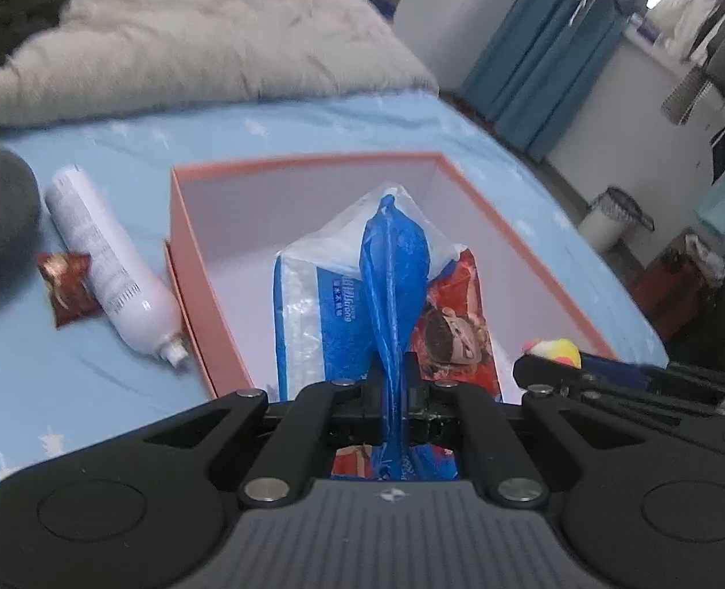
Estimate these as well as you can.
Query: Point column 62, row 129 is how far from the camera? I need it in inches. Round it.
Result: It's about 17in away.
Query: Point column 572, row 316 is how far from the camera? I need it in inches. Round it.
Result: It's about 15in away.
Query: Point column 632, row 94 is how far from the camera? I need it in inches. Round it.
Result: It's about 64in away.
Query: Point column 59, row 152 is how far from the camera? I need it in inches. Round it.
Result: It's about 16in away.
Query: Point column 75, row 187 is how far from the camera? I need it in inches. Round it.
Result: It's about 13in away.
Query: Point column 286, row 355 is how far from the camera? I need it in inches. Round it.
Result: It's about 6in away.
